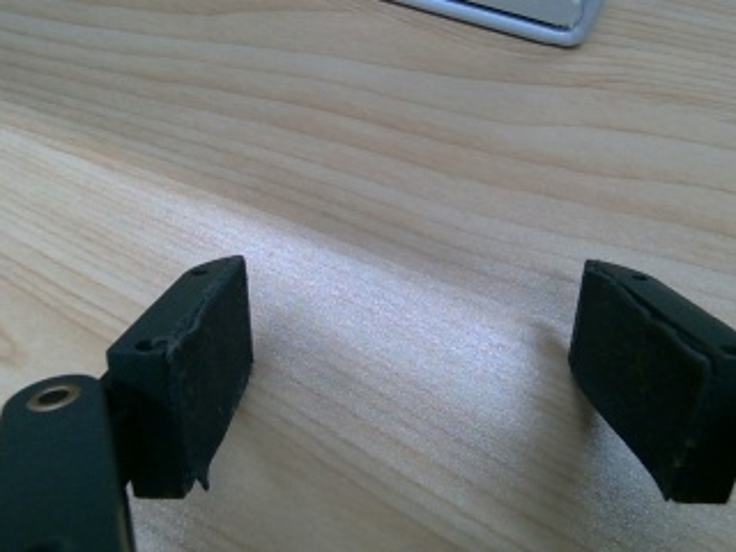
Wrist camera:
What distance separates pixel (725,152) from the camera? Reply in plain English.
About 132 millimetres.
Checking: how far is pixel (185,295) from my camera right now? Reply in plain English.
Its depth is about 74 millimetres.
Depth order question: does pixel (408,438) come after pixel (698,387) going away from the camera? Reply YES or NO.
YES
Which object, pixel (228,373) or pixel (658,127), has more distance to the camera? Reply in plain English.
Pixel (658,127) lies farther out.
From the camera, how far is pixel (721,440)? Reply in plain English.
I'd say 65 millimetres.
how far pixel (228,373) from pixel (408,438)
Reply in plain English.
About 39 millimetres.
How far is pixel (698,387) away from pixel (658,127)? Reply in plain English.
Approximately 99 millimetres.
